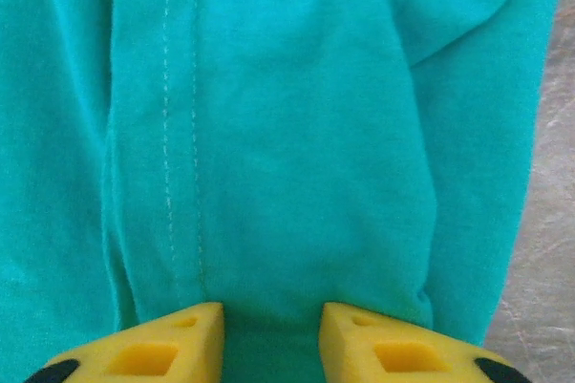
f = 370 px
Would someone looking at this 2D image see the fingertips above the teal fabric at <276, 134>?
no

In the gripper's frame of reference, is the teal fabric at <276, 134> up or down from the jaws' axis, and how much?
1.8 inches up

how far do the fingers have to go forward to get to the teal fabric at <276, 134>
0.4 inches

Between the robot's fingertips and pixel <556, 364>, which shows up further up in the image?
the robot's fingertips

